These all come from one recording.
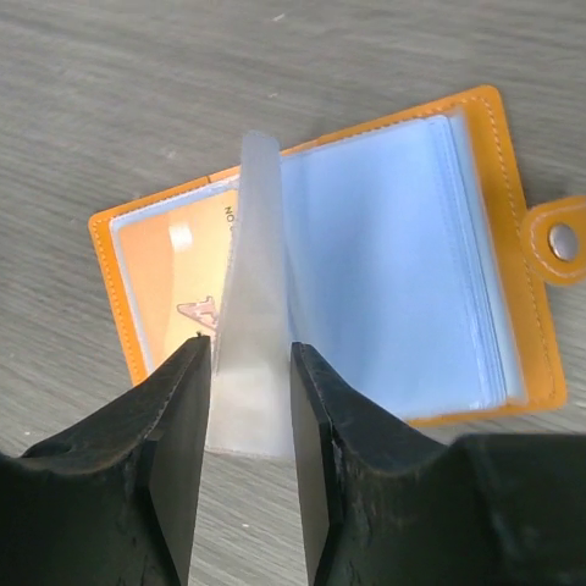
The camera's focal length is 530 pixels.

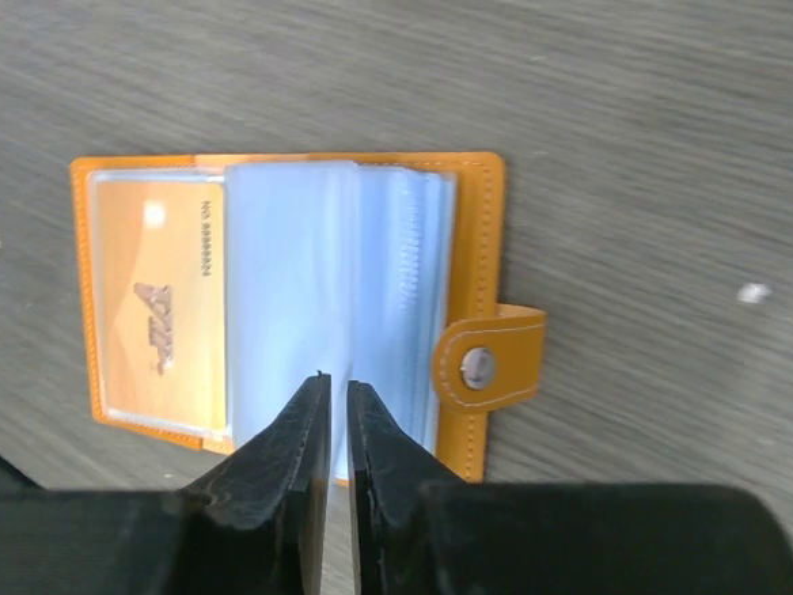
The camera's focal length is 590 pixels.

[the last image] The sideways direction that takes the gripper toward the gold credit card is left.
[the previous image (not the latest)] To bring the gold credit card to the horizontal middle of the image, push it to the right.
